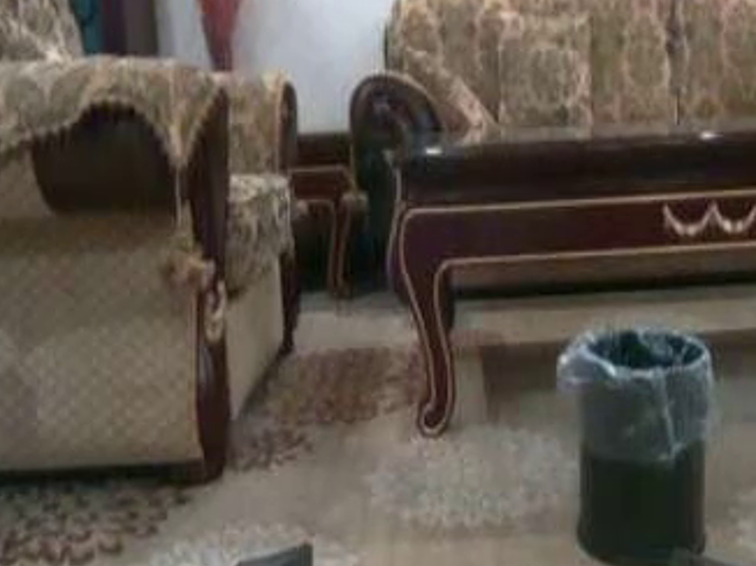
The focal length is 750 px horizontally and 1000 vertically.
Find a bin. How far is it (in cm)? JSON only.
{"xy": [641, 444], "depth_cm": 118.4}
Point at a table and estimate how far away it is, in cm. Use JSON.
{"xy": [747, 196], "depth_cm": 169.3}
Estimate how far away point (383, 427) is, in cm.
182.3
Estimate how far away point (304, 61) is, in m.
3.567
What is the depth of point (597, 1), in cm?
331.1
